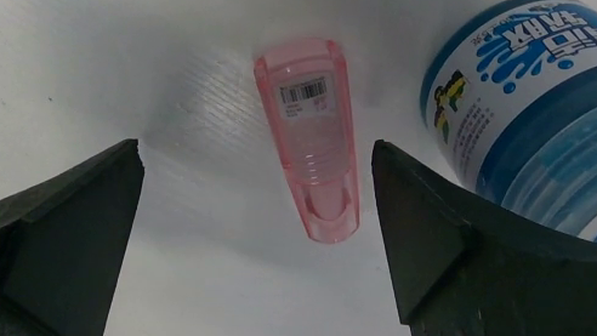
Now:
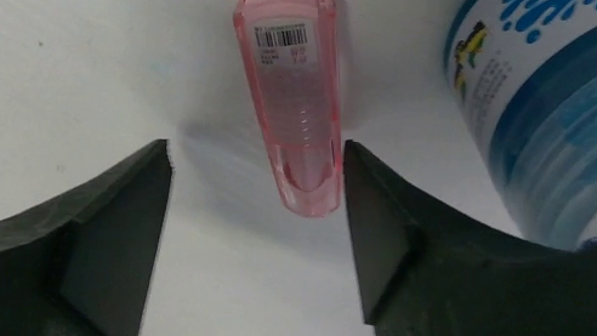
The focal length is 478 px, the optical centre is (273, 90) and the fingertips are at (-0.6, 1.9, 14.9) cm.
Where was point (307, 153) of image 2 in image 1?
[328, 186]
